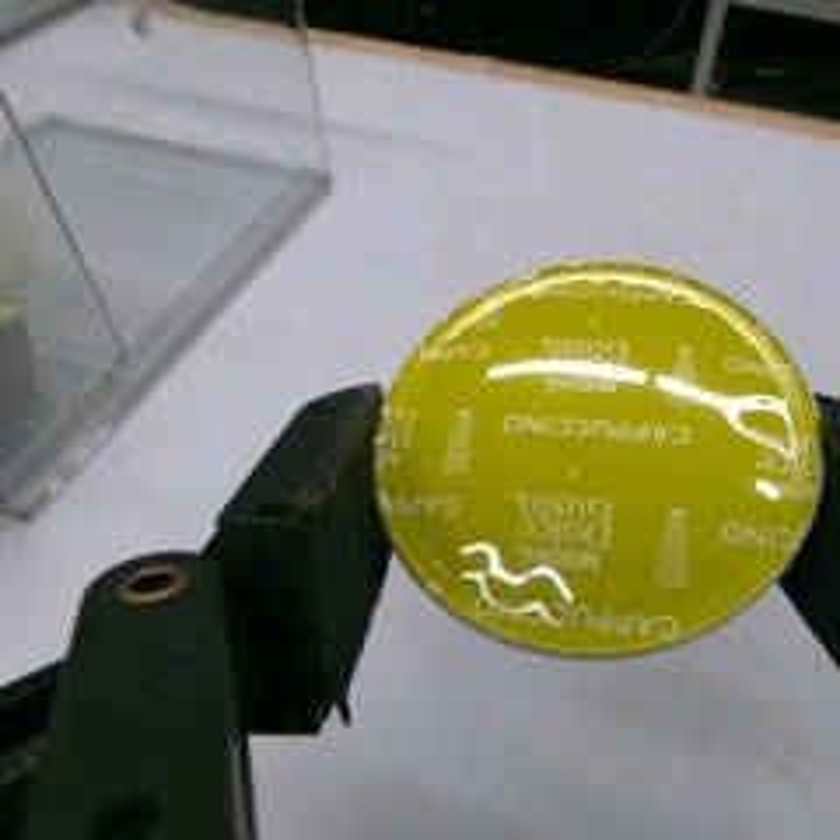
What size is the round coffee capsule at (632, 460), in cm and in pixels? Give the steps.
Physical size ≈ 5.0 cm
Edges: (376, 460), (820, 460)
Size in the image = 820 - 376 = 444 px
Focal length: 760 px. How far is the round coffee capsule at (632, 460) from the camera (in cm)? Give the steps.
Depth = focal length · physical size / size in the image = 760 · 5.0 / 444 = 8.6 cm
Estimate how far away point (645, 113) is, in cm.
38.5
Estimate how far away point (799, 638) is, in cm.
19.9
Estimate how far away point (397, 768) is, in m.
0.174
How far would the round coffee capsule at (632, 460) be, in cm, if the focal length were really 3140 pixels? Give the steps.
Depth = focal length · physical size / size in the image = 3140 · 5.0 / 444 = 35.4 cm
